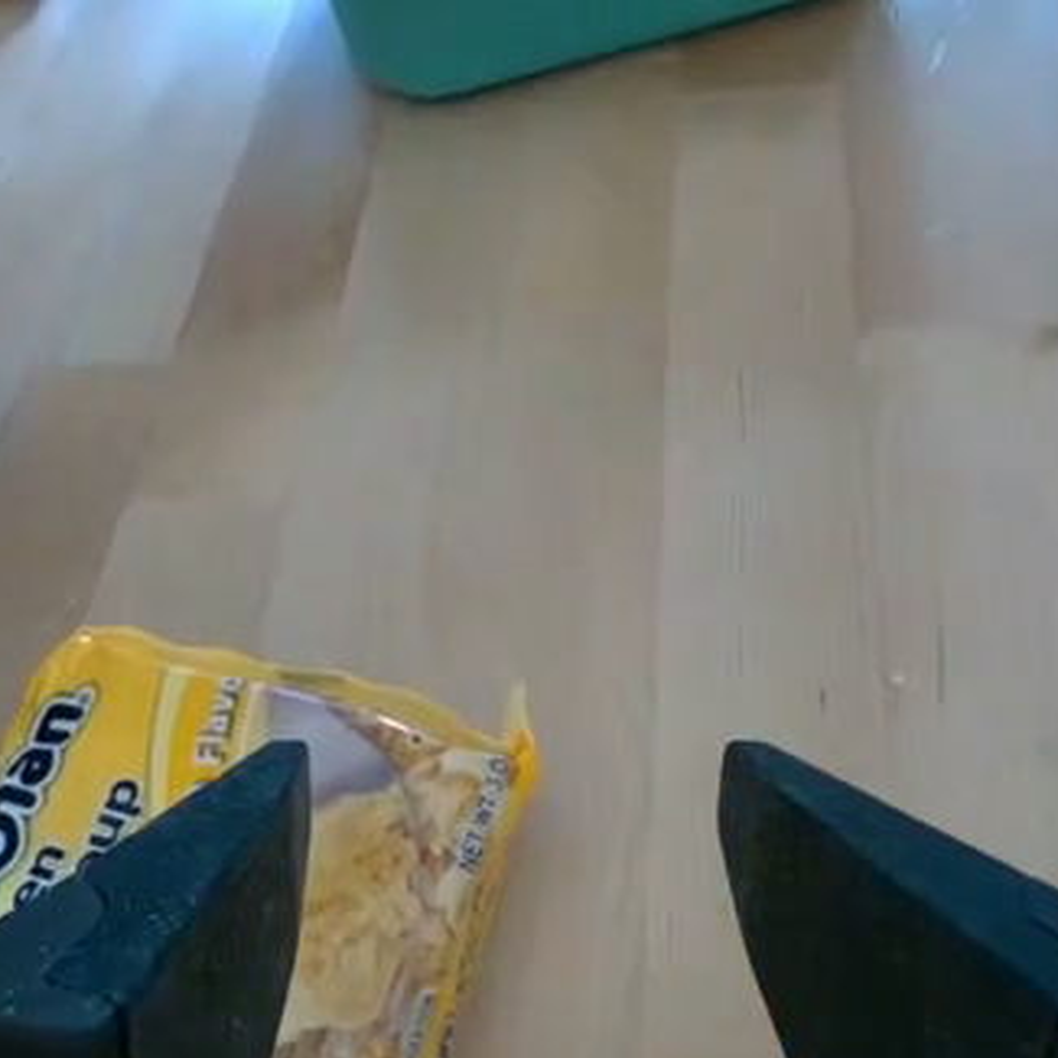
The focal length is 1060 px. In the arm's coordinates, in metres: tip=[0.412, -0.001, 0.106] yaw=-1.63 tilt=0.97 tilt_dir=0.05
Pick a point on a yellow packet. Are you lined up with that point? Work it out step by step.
Yellow packet: pixel (385, 890)
Going straight down, the gripper lands at: (564, 1036)
Gap right in the image: about -0.029 m
Gap up in the image: about 0.018 m
Image right, in the arm's axes = (cos(yaw), sin(yaw)) = (cos(-1.63), sin(-1.63)) = (-0.059, -0.998)
Image up, in the arm's axes = (-sin(yaw), cos(yaw)) = (0.998, -0.059)
Move = gap right * image right + gap up * image up = -0.029 * (-0.059, -0.998) + 0.018 * (0.998, -0.059) = (0.020, 0.028) m
Target = tip + move = (0.412, -0.001) + (0.020, 0.028) = (0.432, 0.027) m
Length of the move = sqrt(0.020^2 + 0.028^2) = 0.034 m
Lined up (within 0.02 m)? 0.034 >= 0.02, so no
